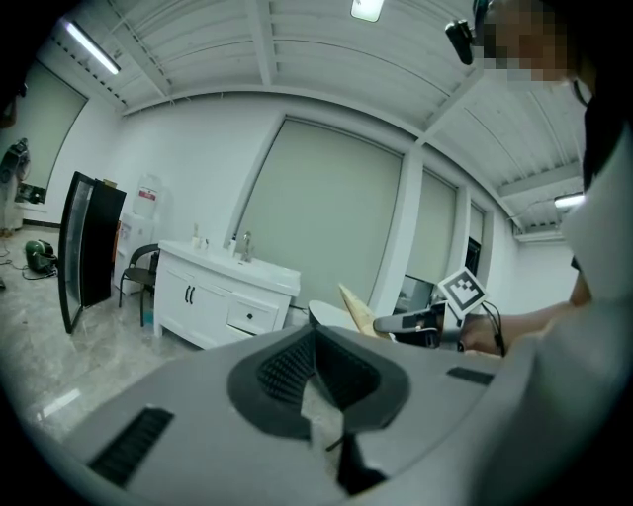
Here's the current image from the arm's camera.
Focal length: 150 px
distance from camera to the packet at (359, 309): 0.29 m
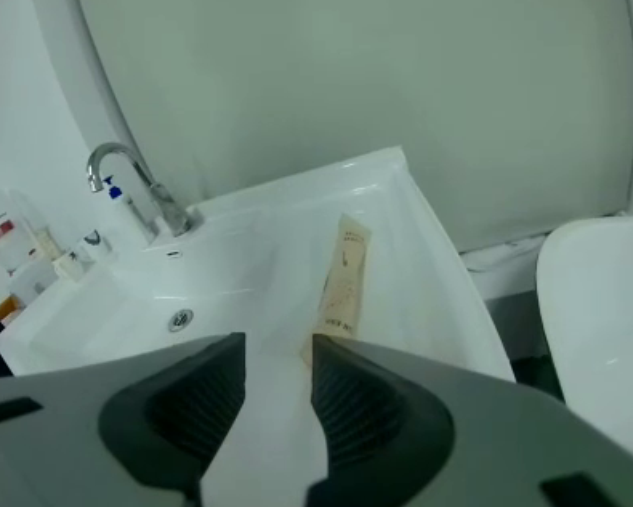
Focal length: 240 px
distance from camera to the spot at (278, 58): 0.43 m
